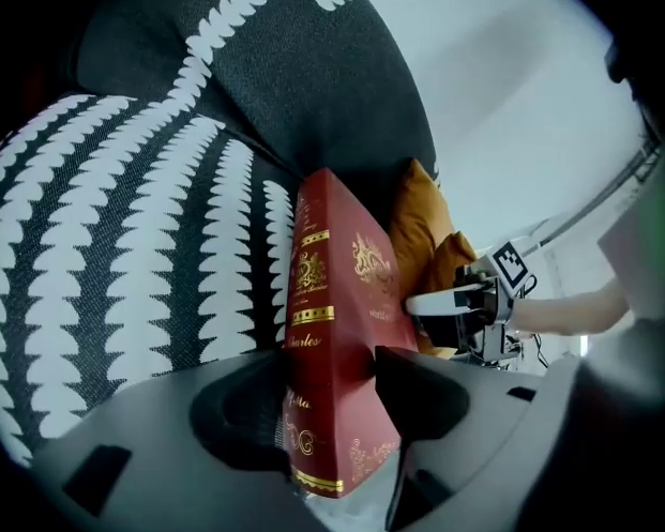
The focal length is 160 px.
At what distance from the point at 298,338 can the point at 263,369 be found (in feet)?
0.096

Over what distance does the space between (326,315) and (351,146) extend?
316 mm

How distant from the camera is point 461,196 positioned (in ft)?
1.922

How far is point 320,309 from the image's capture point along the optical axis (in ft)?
0.309

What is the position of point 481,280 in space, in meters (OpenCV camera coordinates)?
(0.182, 0.017, 0.157)

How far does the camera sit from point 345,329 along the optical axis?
0.308 feet

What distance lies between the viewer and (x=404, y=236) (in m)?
0.356

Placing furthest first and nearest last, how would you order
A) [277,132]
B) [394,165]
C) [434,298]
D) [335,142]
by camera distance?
[394,165] → [335,142] → [277,132] → [434,298]

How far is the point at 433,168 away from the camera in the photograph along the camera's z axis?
1.214 ft

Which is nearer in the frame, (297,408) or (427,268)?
(297,408)

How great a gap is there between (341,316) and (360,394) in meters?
0.052

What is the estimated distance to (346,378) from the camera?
8.1 centimetres

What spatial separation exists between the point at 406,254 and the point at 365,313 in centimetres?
28.6

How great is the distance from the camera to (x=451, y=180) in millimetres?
494

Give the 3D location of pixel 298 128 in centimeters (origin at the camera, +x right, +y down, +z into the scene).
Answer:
(-5.4, -22.1, 21.3)

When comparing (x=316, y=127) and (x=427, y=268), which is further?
(x=427, y=268)

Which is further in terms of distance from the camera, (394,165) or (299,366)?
(394,165)

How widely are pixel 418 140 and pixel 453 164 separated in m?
0.243

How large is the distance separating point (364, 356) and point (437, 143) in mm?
558

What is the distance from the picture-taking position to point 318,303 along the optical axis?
3.77 inches

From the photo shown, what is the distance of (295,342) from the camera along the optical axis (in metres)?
0.092

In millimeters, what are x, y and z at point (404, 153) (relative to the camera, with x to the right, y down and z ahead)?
(166, -262, 316)

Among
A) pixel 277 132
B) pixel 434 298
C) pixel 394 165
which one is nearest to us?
pixel 434 298
